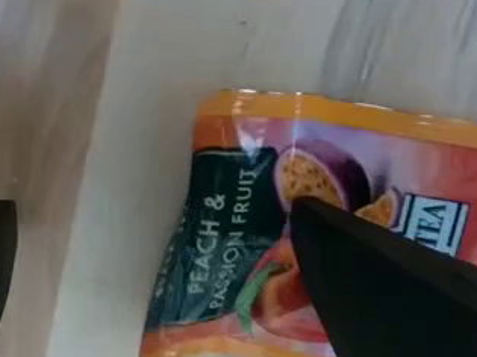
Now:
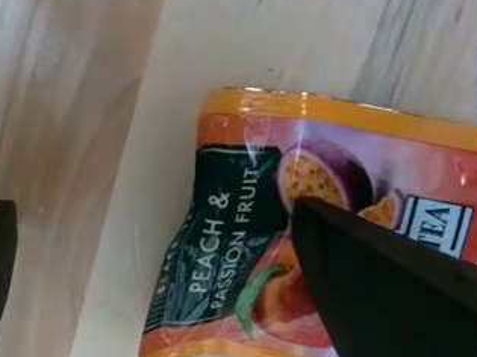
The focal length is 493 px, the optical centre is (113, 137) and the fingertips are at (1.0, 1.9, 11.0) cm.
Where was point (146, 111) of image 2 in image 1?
[117, 70]
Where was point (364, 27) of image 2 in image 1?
out of view
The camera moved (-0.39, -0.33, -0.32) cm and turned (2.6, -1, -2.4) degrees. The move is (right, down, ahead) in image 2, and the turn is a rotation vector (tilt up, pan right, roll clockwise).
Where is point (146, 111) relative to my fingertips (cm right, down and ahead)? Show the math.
Same point in image 1: (117, 70)
Lens distortion: small
Corrected for the turn = (117, 70) rotated by (-2.6, 1, 2.4) degrees = (128, 93)
Shift in x = 128 − 146 = -18 px
Pixels from centre = 128 − 113 = 15 px
Depth = (focal length × move right − pixels from centre × move ahead) / shift = (493 × (-0.39) − 15 × (-0.32)) / (-18) = (-192.27 − (-4.8)) / (-18) = -187.47 / (-18) = 10.4 cm
Right of the camera = (x − centre x) × depth / focal length = (146 − 113) × 10.4 / 493 = 0.7 cm
Down from the camera = (y − centre y) × depth / focal length = (111 − 137) × 10.4 / 493 = -0.5 cm
Offset = (right, down, depth) − fingertips = (0.7, -0.5, 10.4) − (1.0, 1.9, 11.0) = (-0.3, -2.4, -0.6) cm
Between the fingers? no
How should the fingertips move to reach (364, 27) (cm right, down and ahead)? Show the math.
Same point in image 1: out of view, so can't triangulate
Estimated depth ≈ 9.7 cm
Right of the camera = (x − centre x) × depth / focal length = (364 − 113) × 9.7 / 493 = 4.9 cm
Down from the camera = (y − centre y) × depth / focal length = (27 − 137) × 9.7 / 493 = -2.2 cm
Offset = (right, down, depth) − fingertips = (4.9, -2.2, 9.7) − (1.0, 1.9, 11.0) = (3.9, -4.1, -1.3) cm
Between the fingers? no
